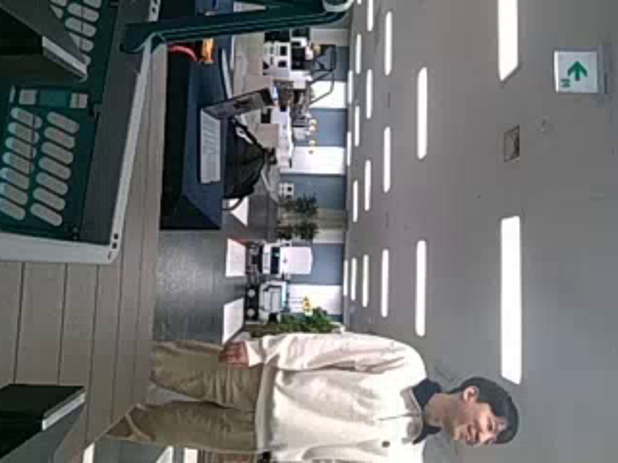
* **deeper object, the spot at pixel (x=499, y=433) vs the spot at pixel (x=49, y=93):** spot at pixel (x=499, y=433)
